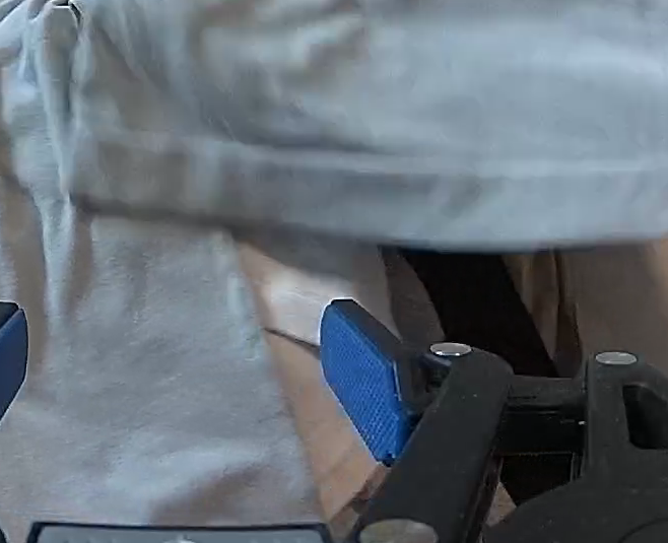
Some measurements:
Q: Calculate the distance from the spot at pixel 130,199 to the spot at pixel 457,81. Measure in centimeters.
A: 12.5 centimeters
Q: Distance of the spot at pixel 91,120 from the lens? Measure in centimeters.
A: 26.2 centimeters
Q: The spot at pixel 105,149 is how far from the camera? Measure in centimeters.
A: 26.3 centimeters
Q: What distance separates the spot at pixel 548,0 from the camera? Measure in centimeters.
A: 25.7 centimeters
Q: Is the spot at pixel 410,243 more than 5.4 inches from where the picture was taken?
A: yes
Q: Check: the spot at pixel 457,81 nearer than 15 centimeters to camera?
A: no
